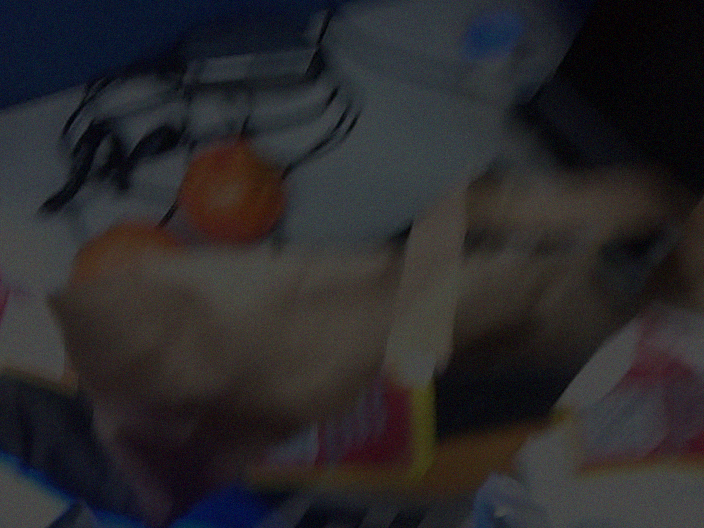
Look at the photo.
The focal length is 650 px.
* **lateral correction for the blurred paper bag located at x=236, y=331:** Left by 33 mm
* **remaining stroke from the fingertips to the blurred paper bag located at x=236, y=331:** 126 mm
